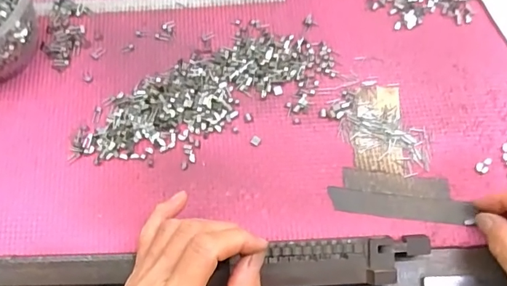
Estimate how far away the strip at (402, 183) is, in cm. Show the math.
Edge pixels: (342, 177), (449, 189)
True span ≈ 8.1 cm
Span in pixels = √((449 − 342)² + (189 − 177)²) = 108 px
Focal length ≈ 460 px
Distance = focal length × true span / span in pixels = 460 × 8.1 / 108 = 34.5 cm
